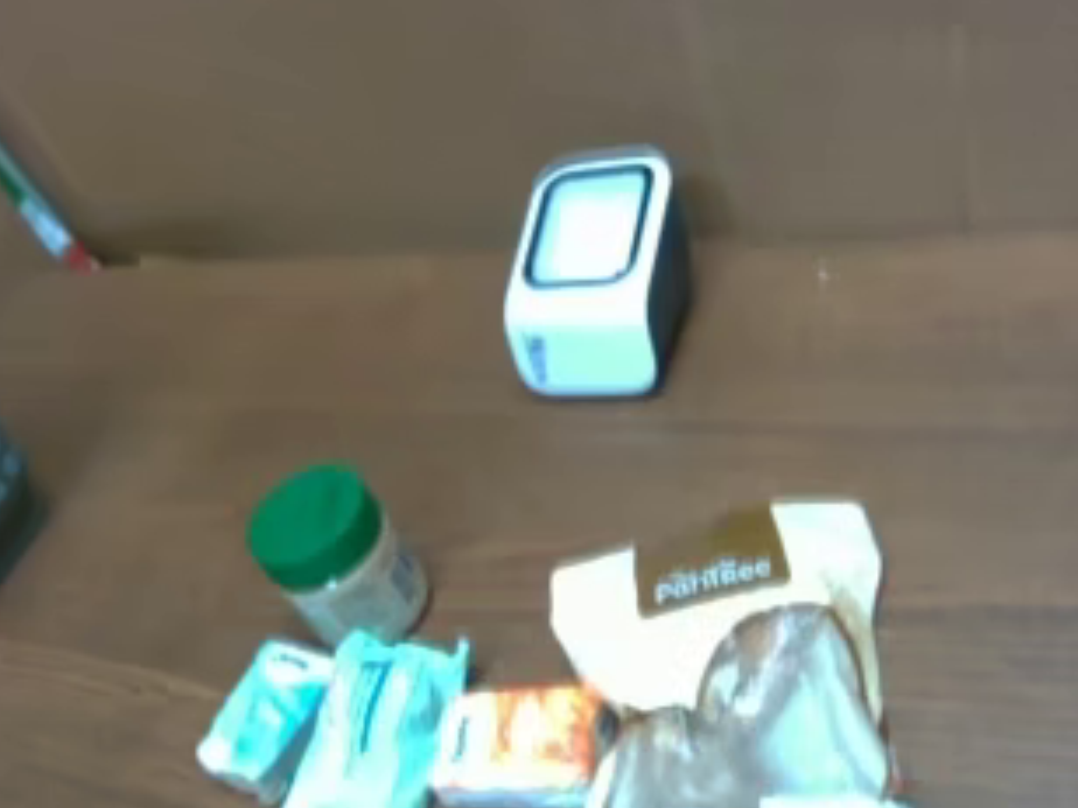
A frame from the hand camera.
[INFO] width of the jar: 60 mm
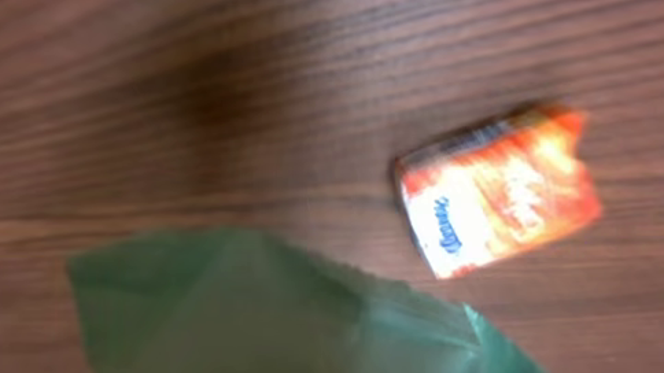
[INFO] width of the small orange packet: 70 mm
